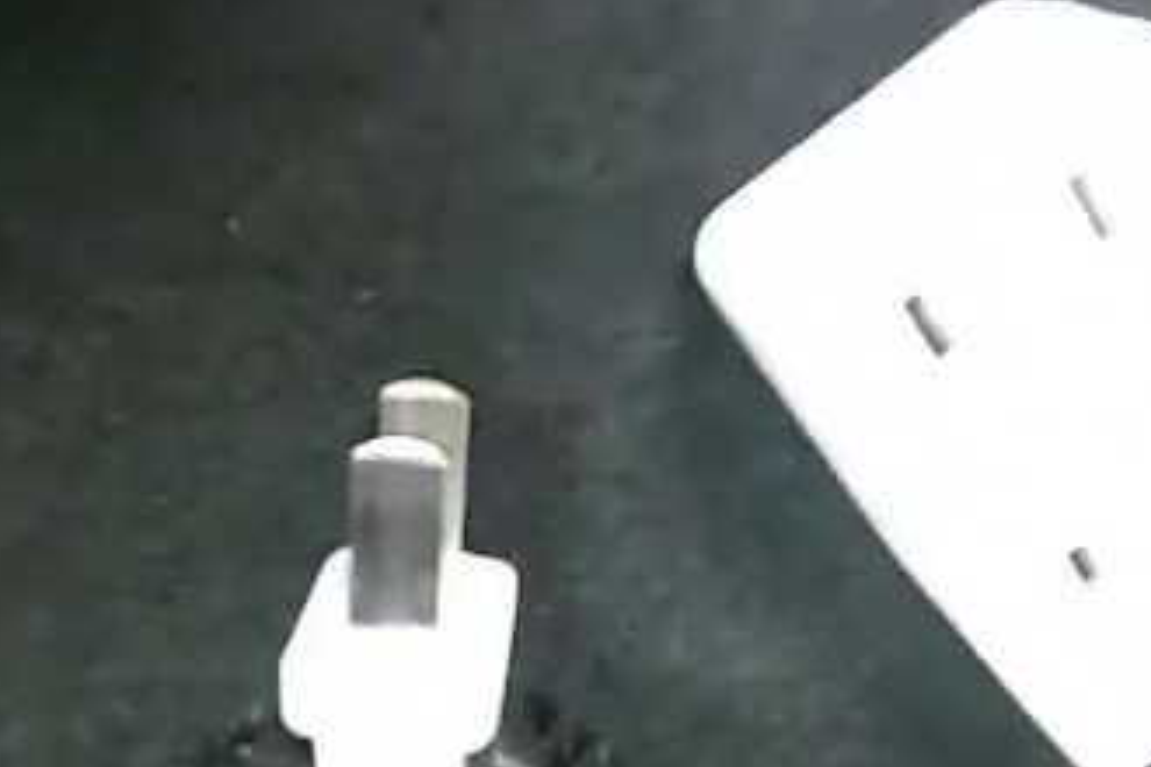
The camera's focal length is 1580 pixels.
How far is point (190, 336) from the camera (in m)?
0.113
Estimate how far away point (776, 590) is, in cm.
12.4
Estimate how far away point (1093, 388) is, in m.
0.102
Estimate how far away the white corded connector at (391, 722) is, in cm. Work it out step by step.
True span ~ 1.6 cm
Endpoints: (280, 703), (490, 740)
Span in the image = sqrt((490 - 280)**2 + (740 - 703)**2) = 213 px
Distance = focal length * true span / span in the image = 1580 * 1.6 / 213 = 11.9 cm
